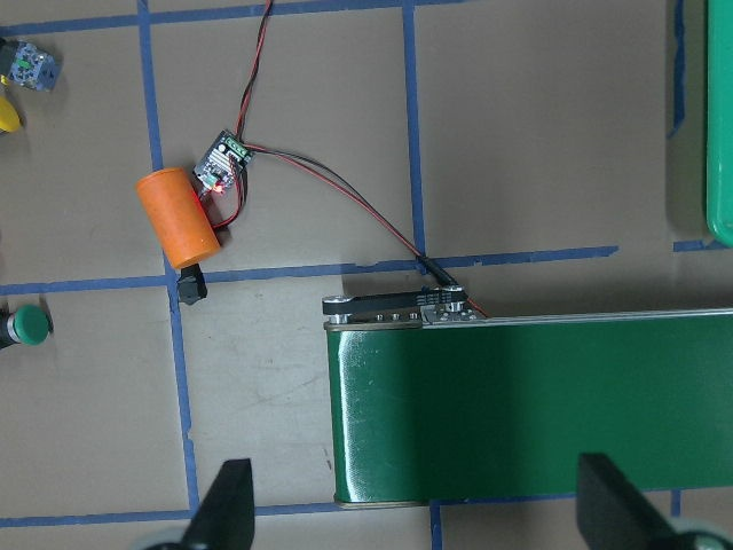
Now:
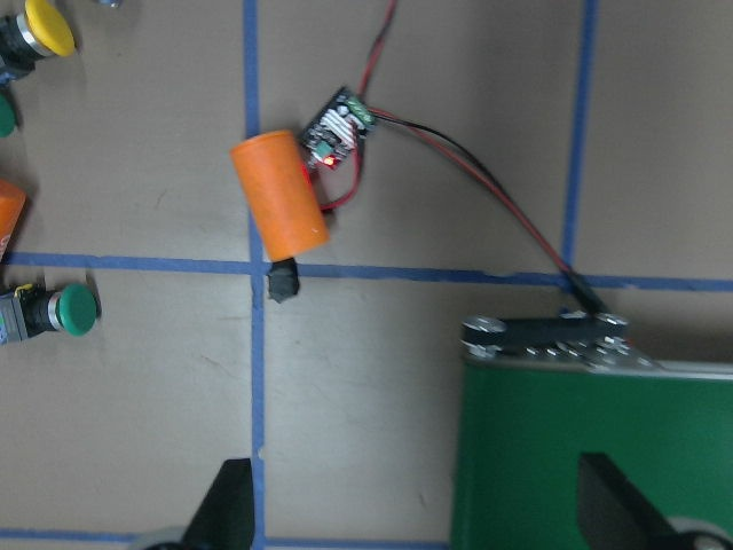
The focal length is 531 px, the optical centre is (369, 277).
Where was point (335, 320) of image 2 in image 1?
[238, 316]
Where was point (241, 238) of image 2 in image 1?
[156, 257]
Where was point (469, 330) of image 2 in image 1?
[325, 304]
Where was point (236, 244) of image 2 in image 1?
[153, 262]
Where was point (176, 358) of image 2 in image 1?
[115, 359]
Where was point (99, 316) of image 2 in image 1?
[51, 331]
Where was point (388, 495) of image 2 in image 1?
[301, 464]
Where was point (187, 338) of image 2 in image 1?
[122, 342]
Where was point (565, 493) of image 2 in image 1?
[422, 433]
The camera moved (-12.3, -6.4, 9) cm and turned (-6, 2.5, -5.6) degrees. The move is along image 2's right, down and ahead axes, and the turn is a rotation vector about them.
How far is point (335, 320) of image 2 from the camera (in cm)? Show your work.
Match in image 1: (238, 316)
Lens distortion: small
With the camera's turn undone = (238, 316) rotated by (6, -2.5, 5.6) degrees = (213, 246)
Parallax in x = 213 − 335 = -122 px
Pixels from centre = 213 − 369 = -156 px
Depth = (focal length × move right − pixels from centre × move ahead) / parallax = (531 × (-12.3) − (-156) × 9) / (-122) = (-6531.3 − (-1404)) / (-122) = -5127.3 / (-122) = 42.0 cm
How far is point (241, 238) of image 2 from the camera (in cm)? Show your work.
Match in image 1: (156, 257)
Lens distortion: small
With the camera's turn undone = (156, 257) rotated by (6, -2.5, 5.6) degrees = (132, 177)
Parallax in x = 132 − 241 = -109 px
Pixels from centre = 132 − 369 = -237 px
Depth = (focal length × move right − pixels from centre × move ahead) / parallax = (531 × (-12.3) − (-237) × 9) / (-109) = (-6531.3 − (-2133)) / (-109) = -4398.3 / (-109) = 40.4 cm
